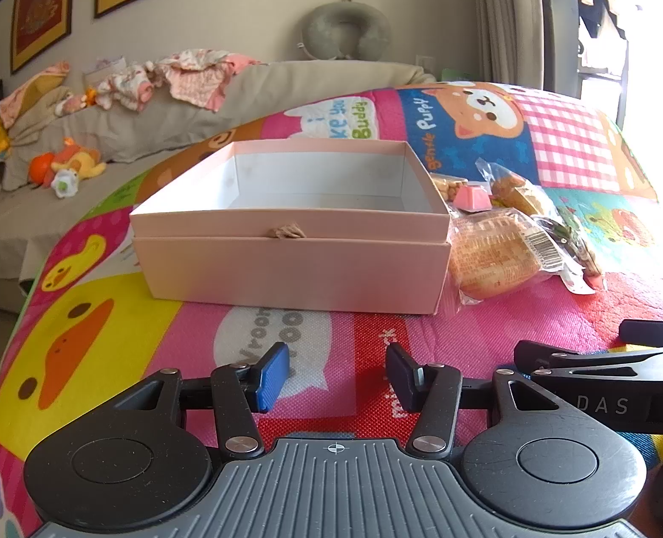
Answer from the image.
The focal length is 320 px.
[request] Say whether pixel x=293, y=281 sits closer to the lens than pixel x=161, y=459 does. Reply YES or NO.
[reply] NO
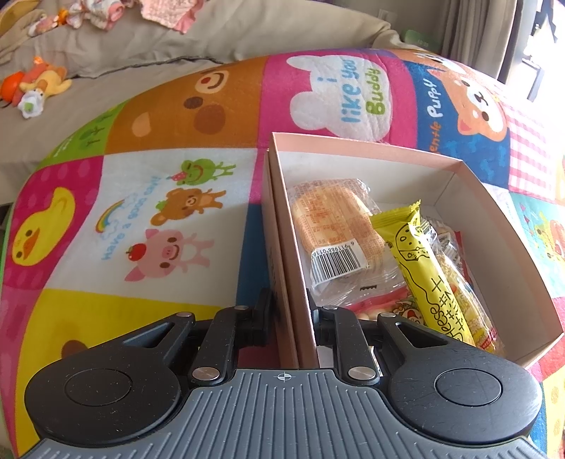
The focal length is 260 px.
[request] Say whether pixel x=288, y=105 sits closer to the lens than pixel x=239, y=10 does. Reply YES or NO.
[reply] YES
